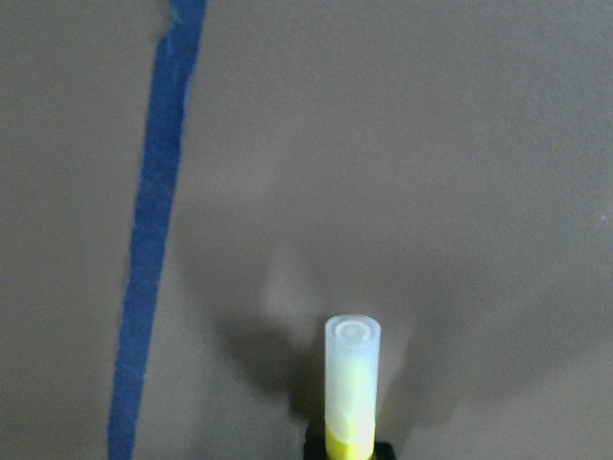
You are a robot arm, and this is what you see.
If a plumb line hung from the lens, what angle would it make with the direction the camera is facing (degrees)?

Roughly 23 deg.

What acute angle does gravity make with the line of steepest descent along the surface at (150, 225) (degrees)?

Roughly 89 deg.

